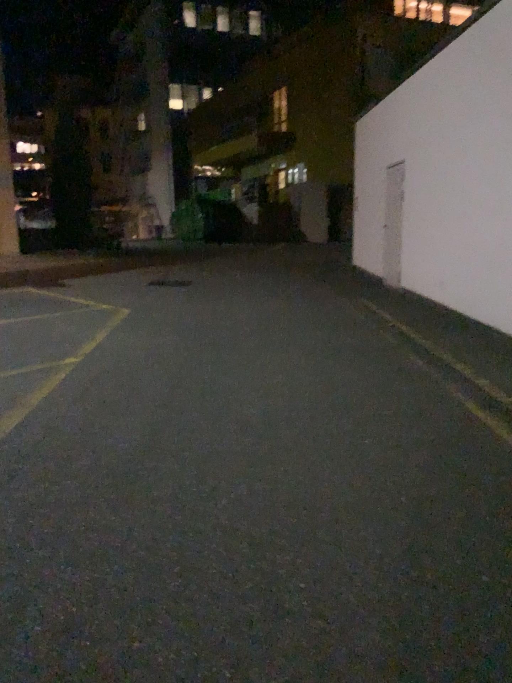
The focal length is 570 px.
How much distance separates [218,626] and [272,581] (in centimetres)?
31

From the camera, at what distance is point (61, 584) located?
86.8 inches

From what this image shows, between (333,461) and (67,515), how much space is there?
1483mm

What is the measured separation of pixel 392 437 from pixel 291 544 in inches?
55.2

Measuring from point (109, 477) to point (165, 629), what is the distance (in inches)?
48.3

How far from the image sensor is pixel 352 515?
108 inches

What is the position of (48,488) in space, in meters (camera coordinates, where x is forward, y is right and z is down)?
(2.96, -1.07, 0.80)

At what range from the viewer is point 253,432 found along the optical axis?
12.2 ft

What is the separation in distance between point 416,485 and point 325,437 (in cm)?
75

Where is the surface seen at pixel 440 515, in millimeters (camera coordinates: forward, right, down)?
(2744, 891, 871)

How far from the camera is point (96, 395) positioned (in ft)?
14.5

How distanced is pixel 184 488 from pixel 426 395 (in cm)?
230

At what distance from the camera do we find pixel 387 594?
2160mm

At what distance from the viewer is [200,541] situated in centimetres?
249

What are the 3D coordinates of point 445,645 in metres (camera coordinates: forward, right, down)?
(1.90, 0.63, 1.04)

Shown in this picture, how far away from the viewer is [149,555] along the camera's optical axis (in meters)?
2.39

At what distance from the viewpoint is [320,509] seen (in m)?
2.78

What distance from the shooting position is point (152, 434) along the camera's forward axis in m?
3.67
